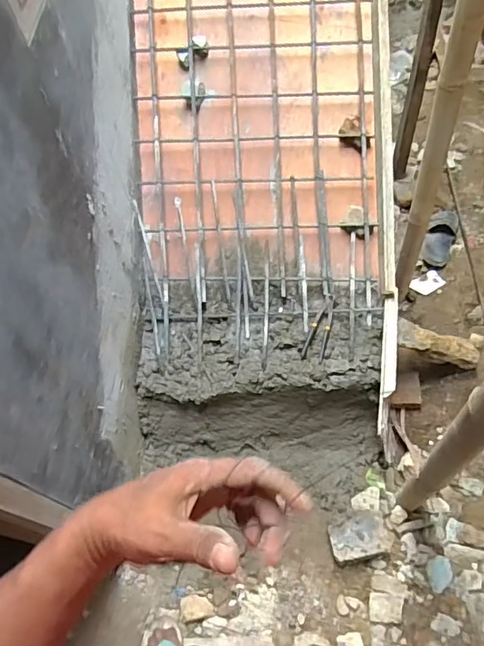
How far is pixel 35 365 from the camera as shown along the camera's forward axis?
2.887 feet

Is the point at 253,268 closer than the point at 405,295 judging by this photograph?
Yes

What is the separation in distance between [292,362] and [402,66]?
6.113 feet

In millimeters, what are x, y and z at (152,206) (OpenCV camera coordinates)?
(-281, -364, 1581)

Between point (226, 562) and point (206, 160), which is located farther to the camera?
point (206, 160)

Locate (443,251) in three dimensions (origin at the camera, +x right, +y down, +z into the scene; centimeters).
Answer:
(74.8, -26.6, 187.6)

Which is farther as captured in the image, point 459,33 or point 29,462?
point 459,33

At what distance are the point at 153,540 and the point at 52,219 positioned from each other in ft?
2.557

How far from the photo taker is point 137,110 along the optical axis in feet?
5.301

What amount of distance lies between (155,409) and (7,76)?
97.3cm

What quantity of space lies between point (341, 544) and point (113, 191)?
43.10 inches

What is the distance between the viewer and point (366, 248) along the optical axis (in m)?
1.543

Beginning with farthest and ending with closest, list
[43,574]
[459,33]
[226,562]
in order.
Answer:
[459,33]
[43,574]
[226,562]

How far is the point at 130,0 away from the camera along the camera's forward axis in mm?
1574

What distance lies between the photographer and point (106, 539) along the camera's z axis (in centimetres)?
35.0

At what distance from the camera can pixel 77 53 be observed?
1123 millimetres

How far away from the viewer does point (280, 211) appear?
1.578 meters

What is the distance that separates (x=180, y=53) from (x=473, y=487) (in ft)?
5.155

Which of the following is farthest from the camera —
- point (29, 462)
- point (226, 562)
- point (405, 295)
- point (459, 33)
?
point (405, 295)

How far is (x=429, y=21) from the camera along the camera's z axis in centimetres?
151.2

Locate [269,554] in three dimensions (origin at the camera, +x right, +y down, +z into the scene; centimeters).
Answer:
(1.9, 16.5, 36.0)

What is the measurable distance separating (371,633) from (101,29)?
1.678m

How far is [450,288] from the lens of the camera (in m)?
1.793
